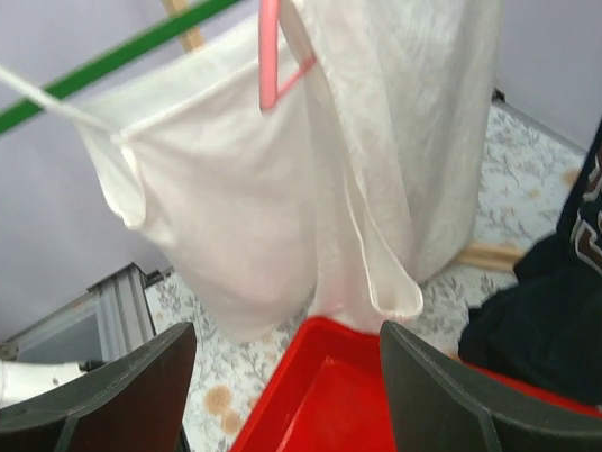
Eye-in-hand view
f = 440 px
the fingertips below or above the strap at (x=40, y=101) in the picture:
Below
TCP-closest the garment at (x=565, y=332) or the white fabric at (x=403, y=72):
The white fabric
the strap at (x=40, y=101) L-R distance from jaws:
Left: 16 centimetres
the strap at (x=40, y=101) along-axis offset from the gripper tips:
19 centimetres
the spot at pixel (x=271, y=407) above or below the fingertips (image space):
Below
